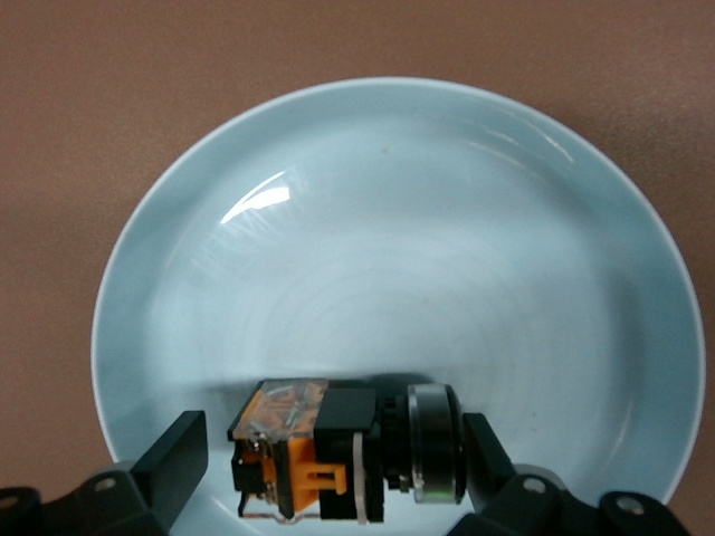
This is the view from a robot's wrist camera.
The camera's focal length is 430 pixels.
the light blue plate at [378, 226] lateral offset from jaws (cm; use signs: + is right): 1.6
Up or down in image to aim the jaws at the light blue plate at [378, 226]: up
